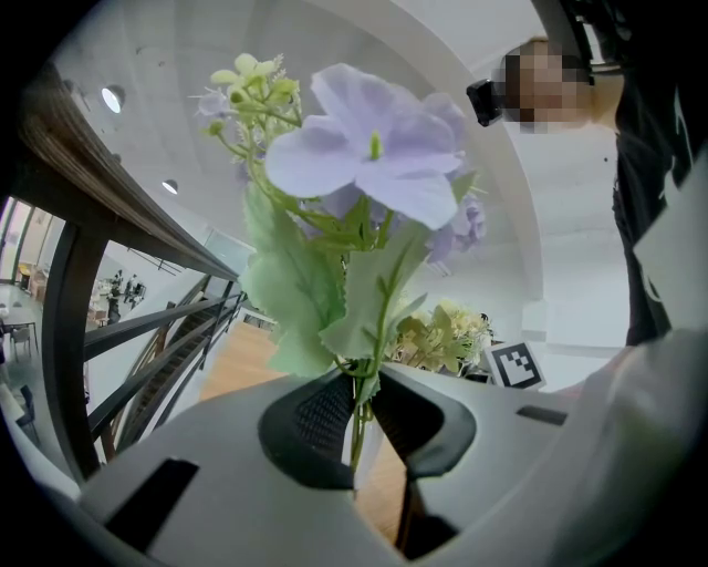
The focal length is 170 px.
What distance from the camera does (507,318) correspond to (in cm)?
213.7

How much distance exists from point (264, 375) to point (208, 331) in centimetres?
111.7

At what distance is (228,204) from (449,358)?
17.948 ft

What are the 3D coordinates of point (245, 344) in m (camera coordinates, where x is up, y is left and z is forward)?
(-0.227, 0.402, 0.524)

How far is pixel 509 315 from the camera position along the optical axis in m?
2.12

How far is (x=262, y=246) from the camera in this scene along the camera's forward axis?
0.252ft

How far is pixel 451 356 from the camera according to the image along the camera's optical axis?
0.692 feet

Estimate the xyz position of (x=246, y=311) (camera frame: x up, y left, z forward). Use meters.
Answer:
(-0.289, 1.088, 1.479)

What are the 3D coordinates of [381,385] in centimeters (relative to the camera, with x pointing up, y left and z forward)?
(-6.5, -1.6, 9.5)

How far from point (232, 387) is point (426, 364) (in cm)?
37.0

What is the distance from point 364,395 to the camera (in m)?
0.10

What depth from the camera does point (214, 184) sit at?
305.2cm

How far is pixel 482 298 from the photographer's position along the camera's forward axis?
8.462 feet

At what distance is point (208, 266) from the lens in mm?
469

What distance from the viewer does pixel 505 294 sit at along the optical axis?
2260 mm
